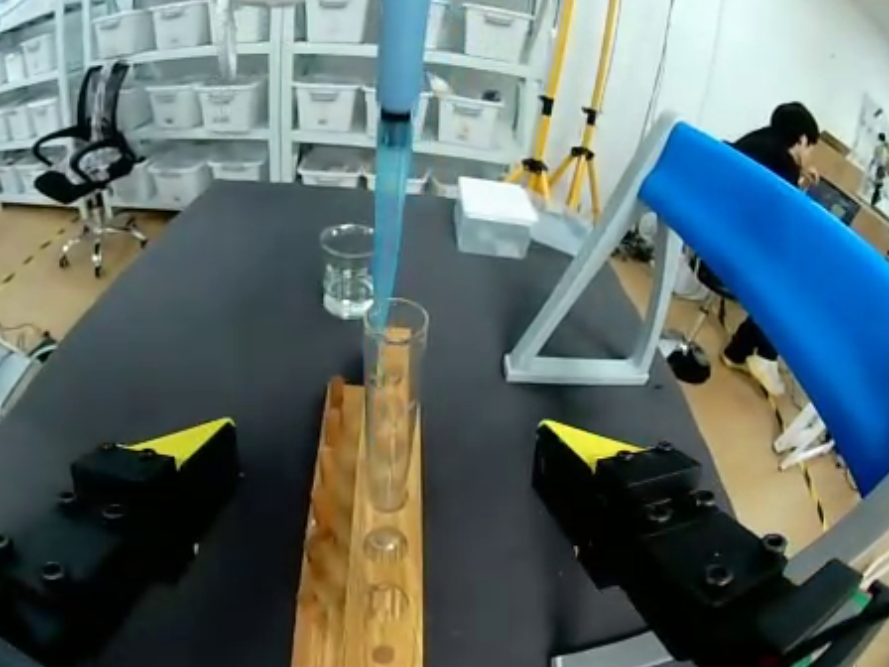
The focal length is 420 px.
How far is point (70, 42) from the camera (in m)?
1.657
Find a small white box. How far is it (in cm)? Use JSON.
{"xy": [497, 217], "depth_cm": 55.0}
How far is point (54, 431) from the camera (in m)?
0.268
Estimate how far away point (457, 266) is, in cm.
54.8
